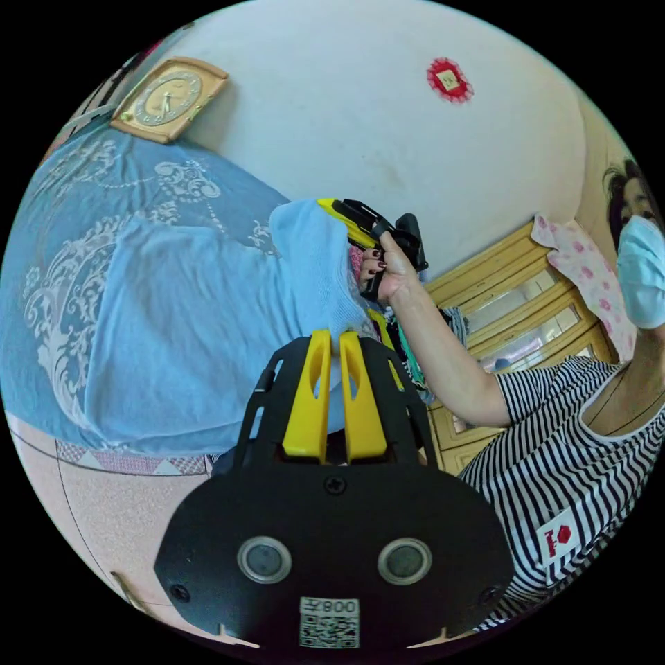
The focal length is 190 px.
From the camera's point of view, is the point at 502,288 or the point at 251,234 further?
the point at 502,288

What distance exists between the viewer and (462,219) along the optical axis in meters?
1.512

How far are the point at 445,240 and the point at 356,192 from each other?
1.188 metres

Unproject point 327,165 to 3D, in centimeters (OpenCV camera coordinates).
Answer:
(-4.6, -113.9, 97.6)

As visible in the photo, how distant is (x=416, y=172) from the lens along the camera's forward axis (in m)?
1.077

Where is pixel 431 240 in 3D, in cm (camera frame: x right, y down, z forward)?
(103.0, -103.1, 174.9)

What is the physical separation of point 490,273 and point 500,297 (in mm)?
305

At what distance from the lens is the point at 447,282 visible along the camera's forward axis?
2.117 m

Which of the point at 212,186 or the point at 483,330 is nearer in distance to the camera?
the point at 212,186

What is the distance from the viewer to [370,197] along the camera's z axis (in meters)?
1.255

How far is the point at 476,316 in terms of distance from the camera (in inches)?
77.76

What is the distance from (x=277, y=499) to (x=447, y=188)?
202.6 cm

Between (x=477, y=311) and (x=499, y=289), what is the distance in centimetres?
37.5

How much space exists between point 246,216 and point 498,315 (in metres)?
2.579

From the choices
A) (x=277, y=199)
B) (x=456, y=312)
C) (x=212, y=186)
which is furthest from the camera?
(x=456, y=312)

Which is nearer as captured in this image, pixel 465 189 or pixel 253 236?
pixel 253 236

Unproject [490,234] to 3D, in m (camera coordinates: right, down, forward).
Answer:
(1.897, -1.264, 1.701)

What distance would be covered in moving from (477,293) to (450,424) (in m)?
1.599

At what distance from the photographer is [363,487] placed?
0.153 feet

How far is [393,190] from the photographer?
1217 mm

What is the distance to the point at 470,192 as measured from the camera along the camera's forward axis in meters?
1.222

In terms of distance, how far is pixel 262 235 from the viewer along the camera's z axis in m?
0.752

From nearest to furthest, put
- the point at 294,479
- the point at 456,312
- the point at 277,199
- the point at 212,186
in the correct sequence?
the point at 294,479 < the point at 212,186 < the point at 277,199 < the point at 456,312
